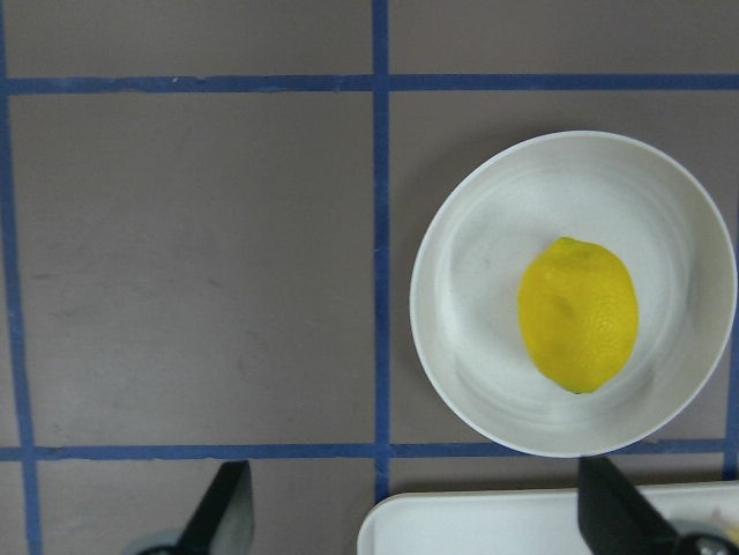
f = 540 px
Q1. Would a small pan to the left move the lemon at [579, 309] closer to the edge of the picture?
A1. yes

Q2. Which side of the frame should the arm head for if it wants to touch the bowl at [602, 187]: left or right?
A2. right

